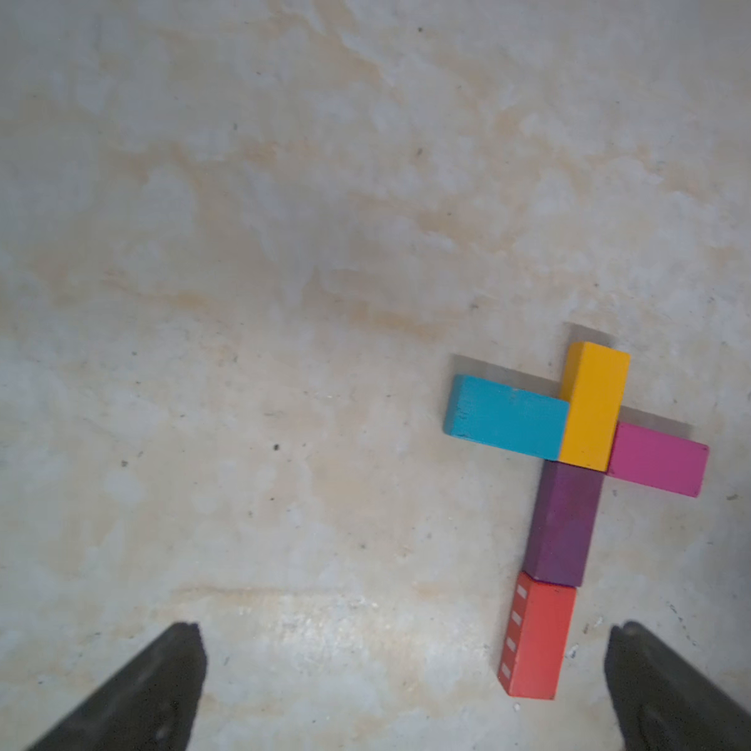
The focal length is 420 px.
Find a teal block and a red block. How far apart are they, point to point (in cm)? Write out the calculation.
Teal block: pixel (497, 415), depth ≈ 20.9 cm
Red block: pixel (543, 603), depth ≈ 21.7 cm
Offset across the image ≈ 9.4 cm
Depth offset = 21.7 − 20.9 = 0.8 cm
Total distance = √(offset across the image² + depth offset²) = √(9.4² + 0.8²) = 9.4 cm
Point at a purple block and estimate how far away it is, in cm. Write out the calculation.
Location: (568, 491)
Edge pixels: (532, 518), (592, 530)
Apparent size = √((592 − 532)² + (530 − 518)²) = 61 px
Physical size ≈ 3.2 cm
Depth = focal length × physical size / apparent size = 420 × 3.2 / 61 = 22.0 cm
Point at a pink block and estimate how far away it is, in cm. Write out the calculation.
Location: (656, 460)
Edge pixels: (651, 486), (665, 434)
Apparent size = √((665 − 651)² + (486 − 434)²) = 54 px
Physical size ≈ 2.8 cm
Depth = focal length × physical size / apparent size = 420 × 2.8 / 54 = 21.8 cm
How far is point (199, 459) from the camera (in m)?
0.196
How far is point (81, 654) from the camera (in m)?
0.190
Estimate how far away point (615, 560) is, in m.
0.240
